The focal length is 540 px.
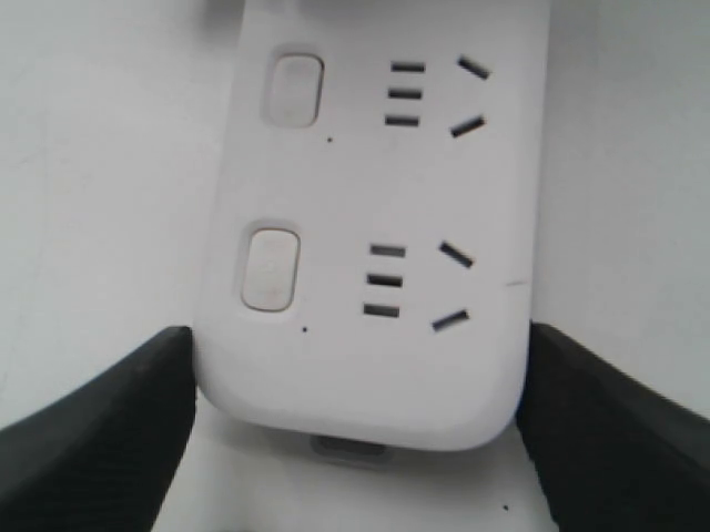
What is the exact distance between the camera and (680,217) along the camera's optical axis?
0.14 m

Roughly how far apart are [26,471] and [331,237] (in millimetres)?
63

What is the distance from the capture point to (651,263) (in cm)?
13.9

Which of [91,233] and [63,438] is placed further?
[91,233]

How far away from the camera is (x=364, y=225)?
111 millimetres

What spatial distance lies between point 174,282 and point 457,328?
0.273ft

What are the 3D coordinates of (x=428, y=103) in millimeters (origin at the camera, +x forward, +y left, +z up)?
(116, -16, 29)

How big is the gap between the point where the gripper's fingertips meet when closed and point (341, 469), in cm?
2.9

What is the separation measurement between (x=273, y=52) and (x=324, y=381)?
2.89 inches

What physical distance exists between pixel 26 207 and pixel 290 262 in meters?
0.10

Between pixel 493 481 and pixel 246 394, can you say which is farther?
pixel 493 481

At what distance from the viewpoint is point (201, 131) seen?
0.522 ft

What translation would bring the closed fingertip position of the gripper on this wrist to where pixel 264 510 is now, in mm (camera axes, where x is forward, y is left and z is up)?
(16, 23, -34)

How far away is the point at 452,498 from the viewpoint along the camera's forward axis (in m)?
0.13

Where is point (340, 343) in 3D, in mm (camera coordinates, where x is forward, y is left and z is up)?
(107, 3, -20)

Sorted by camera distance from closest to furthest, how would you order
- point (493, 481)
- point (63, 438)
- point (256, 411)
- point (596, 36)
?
point (63, 438) < point (256, 411) < point (493, 481) < point (596, 36)

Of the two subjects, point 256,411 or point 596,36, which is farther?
point 596,36

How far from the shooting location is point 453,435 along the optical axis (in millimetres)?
102

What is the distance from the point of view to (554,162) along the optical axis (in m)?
0.15

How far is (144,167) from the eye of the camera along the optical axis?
15.9 centimetres

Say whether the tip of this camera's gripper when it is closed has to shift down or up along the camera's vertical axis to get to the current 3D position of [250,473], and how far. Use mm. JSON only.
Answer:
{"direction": "down", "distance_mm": 26}

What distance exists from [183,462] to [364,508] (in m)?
0.07

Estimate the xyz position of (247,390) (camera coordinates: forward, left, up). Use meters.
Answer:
(0.108, 0.021, -0.029)

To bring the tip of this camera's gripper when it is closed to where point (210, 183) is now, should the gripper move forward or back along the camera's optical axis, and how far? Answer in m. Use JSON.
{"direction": "forward", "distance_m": 0.036}

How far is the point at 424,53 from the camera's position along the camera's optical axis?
0.389 ft

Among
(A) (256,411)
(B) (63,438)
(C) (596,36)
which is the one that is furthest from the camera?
(C) (596,36)

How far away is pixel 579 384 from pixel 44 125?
160mm
